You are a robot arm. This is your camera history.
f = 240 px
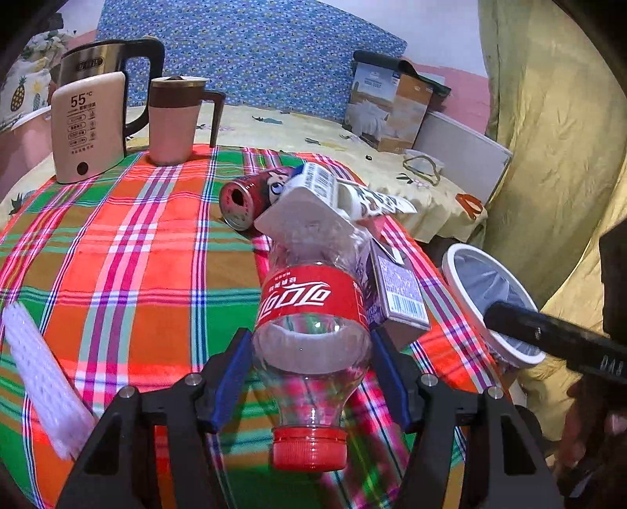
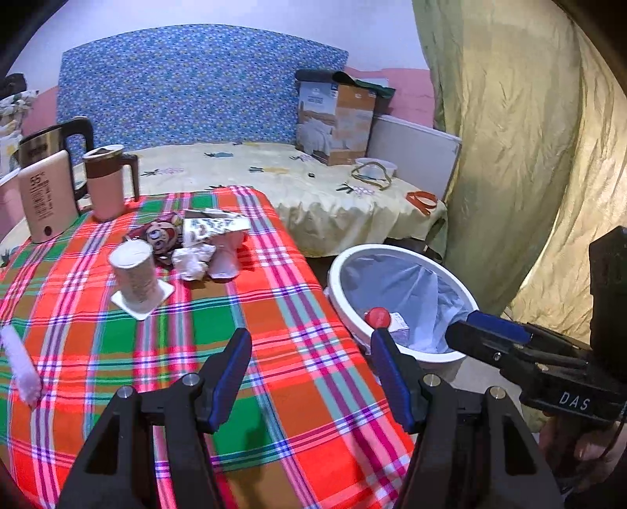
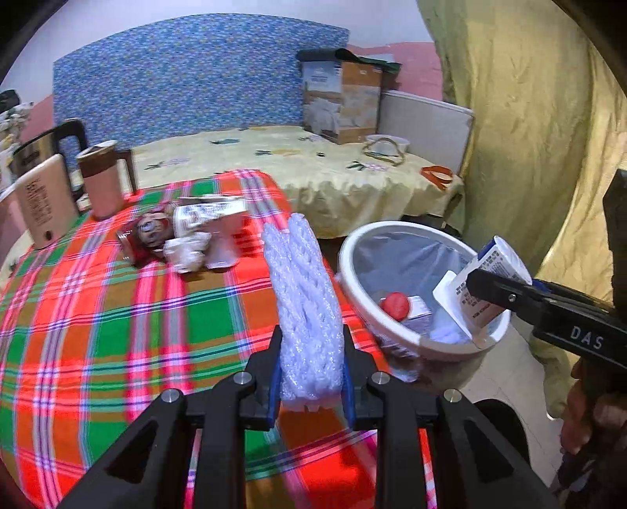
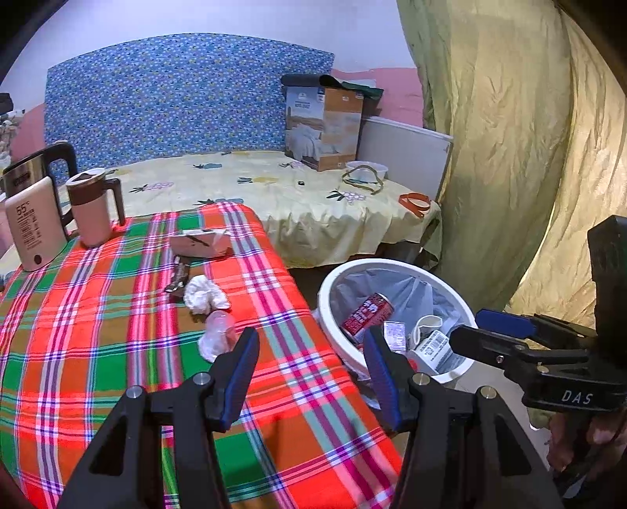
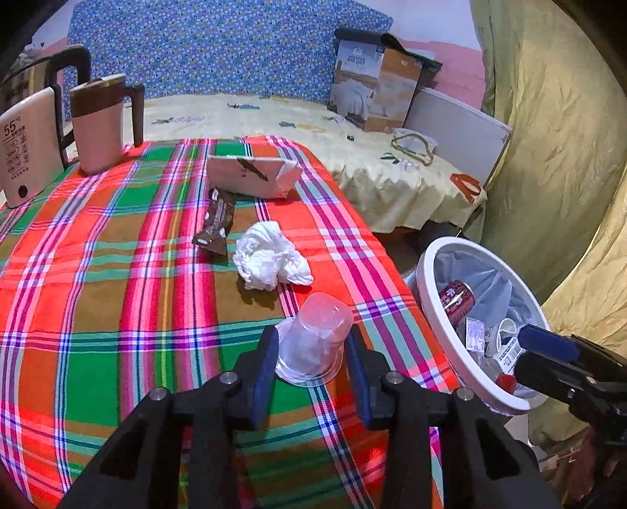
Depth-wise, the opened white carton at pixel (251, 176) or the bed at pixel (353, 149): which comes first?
The opened white carton

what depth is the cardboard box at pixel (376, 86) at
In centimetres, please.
Roughly 86.9cm

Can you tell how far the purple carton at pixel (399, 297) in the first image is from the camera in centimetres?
Roughly 13.0cm

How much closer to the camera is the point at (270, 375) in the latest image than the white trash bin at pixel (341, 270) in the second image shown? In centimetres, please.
25.1cm

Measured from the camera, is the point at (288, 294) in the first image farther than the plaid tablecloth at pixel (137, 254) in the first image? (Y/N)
N

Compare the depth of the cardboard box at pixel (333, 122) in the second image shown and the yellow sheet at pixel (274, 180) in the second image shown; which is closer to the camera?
The yellow sheet

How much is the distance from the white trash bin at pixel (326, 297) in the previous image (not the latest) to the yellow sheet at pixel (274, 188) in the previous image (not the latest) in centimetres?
Roughly 66.7cm

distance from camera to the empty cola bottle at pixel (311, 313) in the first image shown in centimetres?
Roughly 10.1cm

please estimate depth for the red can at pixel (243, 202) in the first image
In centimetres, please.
Roughly 20.2cm

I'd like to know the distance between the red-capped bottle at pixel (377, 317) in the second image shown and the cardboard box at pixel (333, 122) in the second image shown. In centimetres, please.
Roughly 119.3cm

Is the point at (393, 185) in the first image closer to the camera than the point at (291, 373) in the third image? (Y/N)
N

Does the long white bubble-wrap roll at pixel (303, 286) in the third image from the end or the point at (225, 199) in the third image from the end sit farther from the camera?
The point at (225, 199) in the third image from the end

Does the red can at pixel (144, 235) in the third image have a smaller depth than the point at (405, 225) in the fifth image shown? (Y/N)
Y

